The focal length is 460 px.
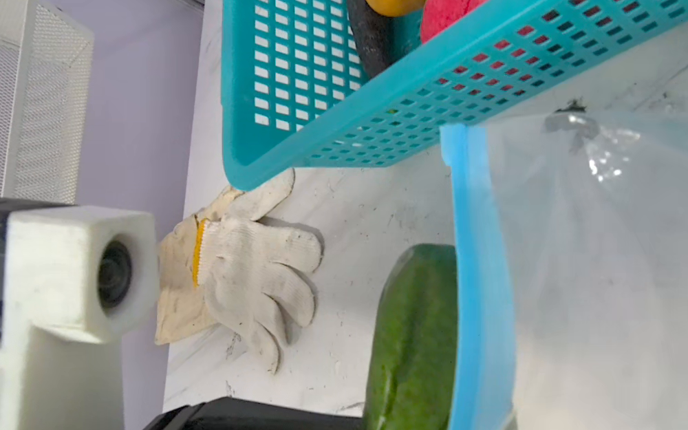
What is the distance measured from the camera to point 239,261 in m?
0.465

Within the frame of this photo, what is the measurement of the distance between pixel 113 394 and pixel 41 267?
48 millimetres

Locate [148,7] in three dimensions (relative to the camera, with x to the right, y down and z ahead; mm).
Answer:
(-248, -247, 689)

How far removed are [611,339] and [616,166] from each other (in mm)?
78

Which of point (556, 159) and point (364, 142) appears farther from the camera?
point (364, 142)

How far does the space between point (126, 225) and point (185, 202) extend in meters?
0.526

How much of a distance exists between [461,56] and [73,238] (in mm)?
130

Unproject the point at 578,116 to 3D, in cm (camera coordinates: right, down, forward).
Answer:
(12.2, -4.7, 23.4)

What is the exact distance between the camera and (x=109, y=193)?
2.080 feet

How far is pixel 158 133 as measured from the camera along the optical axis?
0.679 metres

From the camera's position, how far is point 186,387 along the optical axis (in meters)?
0.554

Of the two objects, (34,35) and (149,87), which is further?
(149,87)

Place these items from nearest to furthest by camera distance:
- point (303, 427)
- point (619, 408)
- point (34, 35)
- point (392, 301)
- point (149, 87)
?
point (392, 301)
point (303, 427)
point (619, 408)
point (34, 35)
point (149, 87)

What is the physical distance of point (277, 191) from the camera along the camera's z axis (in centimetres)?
45.1

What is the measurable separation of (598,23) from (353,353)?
0.245 meters

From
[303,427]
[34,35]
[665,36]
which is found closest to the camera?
[303,427]

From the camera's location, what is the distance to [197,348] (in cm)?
54.6

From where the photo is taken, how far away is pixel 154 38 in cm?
68.9

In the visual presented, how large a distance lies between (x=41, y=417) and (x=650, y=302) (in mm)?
223

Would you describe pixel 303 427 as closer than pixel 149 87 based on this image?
Yes

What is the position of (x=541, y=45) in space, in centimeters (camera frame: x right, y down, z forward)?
(8.4, -6.6, 19.7)

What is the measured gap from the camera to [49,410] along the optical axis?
0.414ft

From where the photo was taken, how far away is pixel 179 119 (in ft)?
2.288
